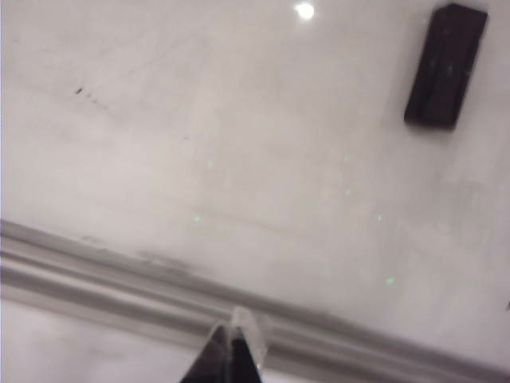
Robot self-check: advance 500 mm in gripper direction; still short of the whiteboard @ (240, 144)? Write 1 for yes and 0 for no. 0
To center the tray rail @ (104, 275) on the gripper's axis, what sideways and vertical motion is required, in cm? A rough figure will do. 17 left and 21 down
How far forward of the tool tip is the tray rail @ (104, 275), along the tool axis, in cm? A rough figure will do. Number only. 25
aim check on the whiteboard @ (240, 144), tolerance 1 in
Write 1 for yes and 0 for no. 0
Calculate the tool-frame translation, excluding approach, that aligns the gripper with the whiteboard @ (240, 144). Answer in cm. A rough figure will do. 2 left and 7 down
